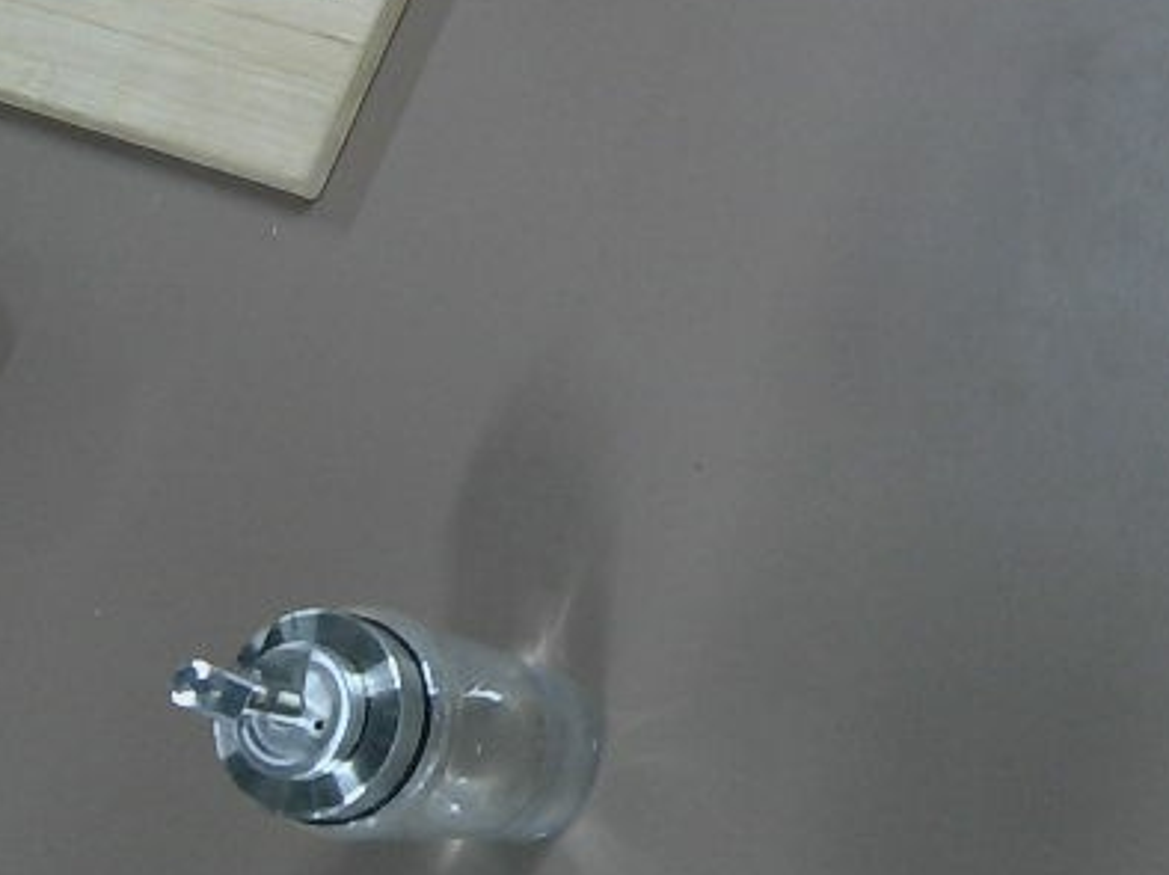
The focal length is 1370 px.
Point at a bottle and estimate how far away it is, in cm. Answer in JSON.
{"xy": [404, 743], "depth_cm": 33.9}
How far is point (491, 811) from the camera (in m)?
0.412
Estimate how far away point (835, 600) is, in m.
0.479
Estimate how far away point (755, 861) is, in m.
0.463
